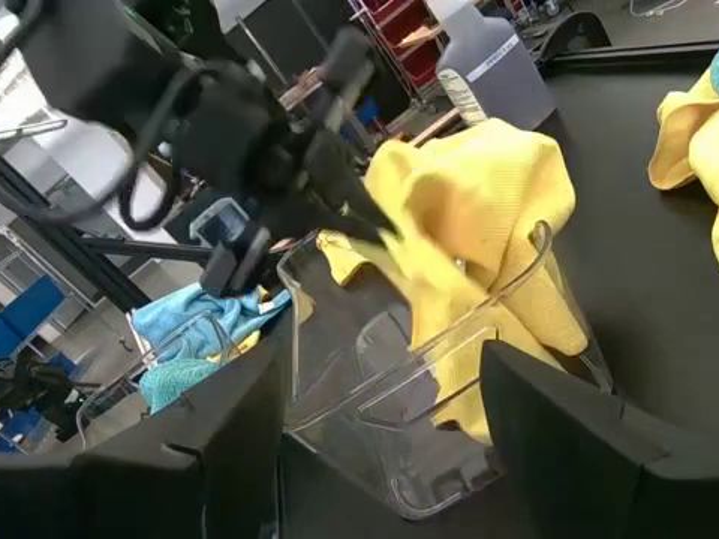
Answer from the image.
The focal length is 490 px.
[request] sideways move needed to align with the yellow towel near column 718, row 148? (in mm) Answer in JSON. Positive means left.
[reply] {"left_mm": -223}
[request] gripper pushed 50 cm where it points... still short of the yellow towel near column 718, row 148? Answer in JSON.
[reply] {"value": false}
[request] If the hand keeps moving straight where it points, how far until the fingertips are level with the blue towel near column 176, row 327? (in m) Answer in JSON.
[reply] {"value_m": 0.293}
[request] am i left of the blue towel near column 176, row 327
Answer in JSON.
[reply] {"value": false}
